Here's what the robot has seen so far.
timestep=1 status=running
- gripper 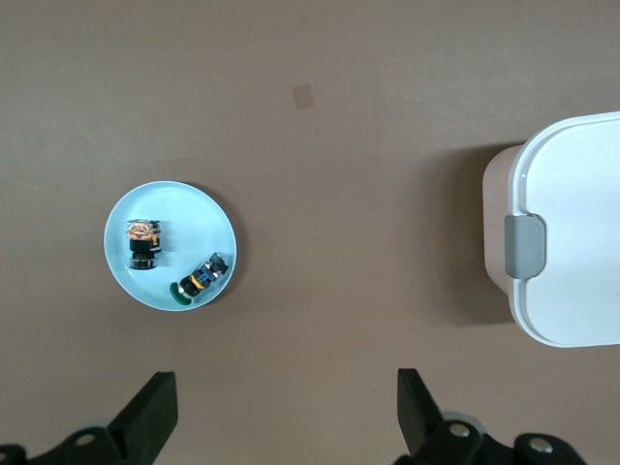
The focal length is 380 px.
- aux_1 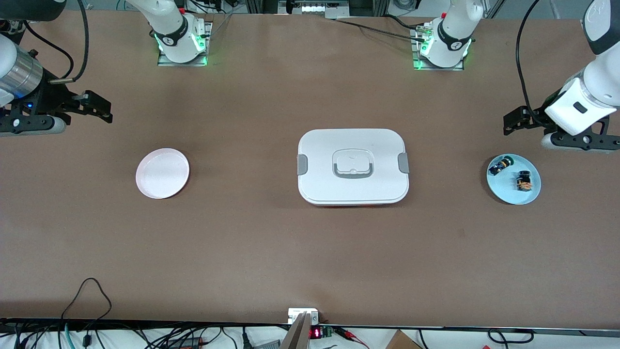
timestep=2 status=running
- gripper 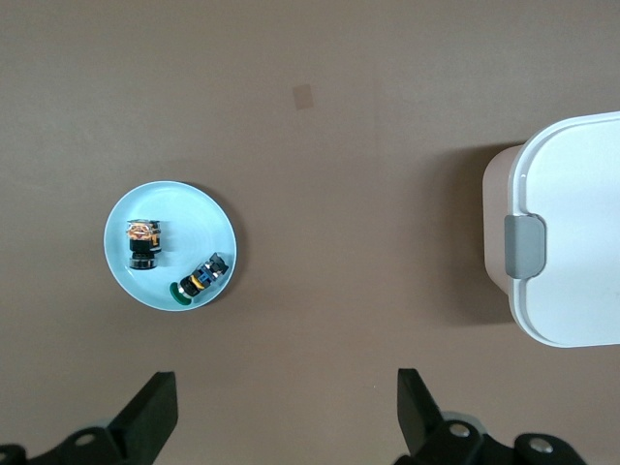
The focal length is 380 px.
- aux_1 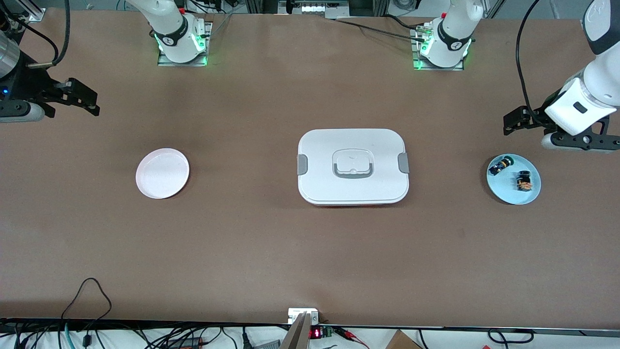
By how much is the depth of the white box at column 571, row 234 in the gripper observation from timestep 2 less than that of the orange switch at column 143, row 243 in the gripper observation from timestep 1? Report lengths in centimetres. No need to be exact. 14 centimetres
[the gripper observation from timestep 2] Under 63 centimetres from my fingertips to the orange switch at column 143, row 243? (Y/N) Y
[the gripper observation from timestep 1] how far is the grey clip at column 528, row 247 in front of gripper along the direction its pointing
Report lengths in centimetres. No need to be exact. About 21 centimetres
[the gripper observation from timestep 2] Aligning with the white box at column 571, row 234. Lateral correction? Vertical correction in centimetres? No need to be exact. 26 centimetres right, 5 centimetres up
